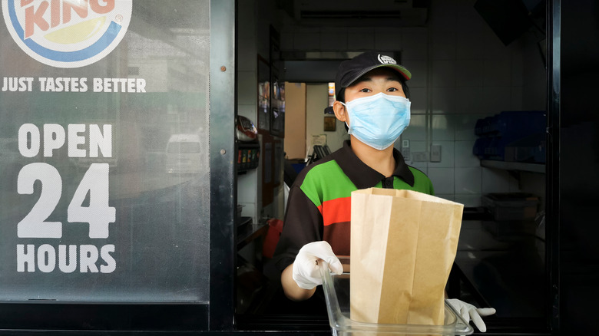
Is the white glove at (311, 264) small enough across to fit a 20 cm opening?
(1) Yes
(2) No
(1)
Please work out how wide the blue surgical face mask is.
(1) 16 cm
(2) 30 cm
(1)
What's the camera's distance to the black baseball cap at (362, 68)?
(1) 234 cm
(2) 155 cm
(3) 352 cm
(2)
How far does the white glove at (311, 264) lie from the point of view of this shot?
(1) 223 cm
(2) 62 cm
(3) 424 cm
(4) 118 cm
(4)
